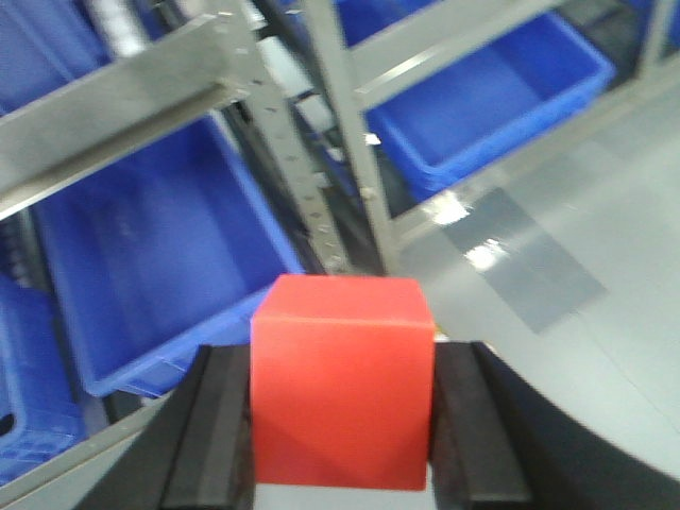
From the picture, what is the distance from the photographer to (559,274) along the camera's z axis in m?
1.244

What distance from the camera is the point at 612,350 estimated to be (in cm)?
115.7

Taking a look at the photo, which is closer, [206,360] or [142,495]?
[142,495]

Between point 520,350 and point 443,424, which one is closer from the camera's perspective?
point 443,424

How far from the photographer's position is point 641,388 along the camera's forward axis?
1102mm

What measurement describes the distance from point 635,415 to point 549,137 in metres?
0.597

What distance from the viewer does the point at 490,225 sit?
131.6 cm

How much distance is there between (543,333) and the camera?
46.91 inches

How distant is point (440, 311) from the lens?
1261 mm

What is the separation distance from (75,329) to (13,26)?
1.689ft

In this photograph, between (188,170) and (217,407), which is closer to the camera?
(217,407)

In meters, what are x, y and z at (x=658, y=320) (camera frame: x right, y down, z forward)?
(0.703, 0.183, 1.169)

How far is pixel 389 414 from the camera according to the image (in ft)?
0.338

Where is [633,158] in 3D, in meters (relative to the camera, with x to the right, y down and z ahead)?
(0.739, -0.198, 1.331)

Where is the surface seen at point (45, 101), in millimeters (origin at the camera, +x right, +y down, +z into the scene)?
(-274, -127, 495)

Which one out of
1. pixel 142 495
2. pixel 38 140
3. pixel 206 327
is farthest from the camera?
pixel 206 327

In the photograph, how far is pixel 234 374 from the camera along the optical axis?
10.2 centimetres

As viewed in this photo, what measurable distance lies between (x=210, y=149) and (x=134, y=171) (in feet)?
0.512

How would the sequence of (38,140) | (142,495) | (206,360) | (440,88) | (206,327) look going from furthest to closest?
(440,88) > (206,327) > (38,140) > (206,360) > (142,495)

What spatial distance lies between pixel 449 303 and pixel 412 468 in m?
1.180

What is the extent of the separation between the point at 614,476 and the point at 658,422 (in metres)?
1.218

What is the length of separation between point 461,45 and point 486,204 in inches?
25.67

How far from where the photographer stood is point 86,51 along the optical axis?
0.503 metres
